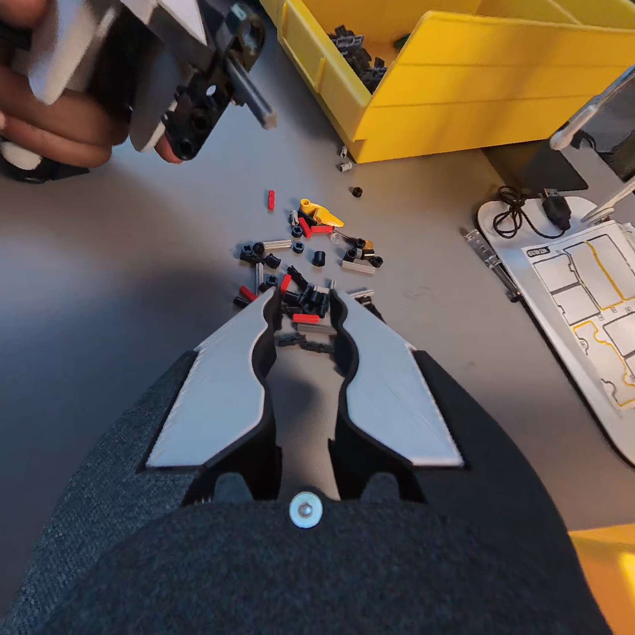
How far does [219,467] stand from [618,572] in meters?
0.153

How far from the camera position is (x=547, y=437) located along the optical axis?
185mm

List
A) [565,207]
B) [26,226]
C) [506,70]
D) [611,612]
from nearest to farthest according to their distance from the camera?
[611,612] → [26,226] → [506,70] → [565,207]

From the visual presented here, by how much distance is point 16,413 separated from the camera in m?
0.127

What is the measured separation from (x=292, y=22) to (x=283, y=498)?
0.345 meters

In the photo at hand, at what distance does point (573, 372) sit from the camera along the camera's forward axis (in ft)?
0.671

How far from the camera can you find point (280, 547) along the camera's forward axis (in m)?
0.046

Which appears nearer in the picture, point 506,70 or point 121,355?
point 121,355

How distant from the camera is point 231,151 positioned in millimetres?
227

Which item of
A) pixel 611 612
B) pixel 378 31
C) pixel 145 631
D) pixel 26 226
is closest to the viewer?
pixel 145 631

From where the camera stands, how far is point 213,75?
0.077 meters

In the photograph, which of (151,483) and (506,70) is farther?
(506,70)

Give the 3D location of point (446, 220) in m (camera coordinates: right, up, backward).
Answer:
(0.108, 0.081, -0.251)

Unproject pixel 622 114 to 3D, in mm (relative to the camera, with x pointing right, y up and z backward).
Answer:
(2288, 1520, -2291)

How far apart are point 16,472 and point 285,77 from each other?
0.354 m

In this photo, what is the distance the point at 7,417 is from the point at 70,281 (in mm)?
71

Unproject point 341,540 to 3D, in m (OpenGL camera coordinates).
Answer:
(0.004, -0.036, -0.048)

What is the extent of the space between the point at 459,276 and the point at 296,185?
0.468 feet

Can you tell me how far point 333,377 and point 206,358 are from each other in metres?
0.093

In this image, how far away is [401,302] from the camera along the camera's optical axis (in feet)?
0.668

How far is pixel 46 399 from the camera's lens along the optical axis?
5.18 inches

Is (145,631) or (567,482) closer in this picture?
(145,631)

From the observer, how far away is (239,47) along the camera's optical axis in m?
0.074
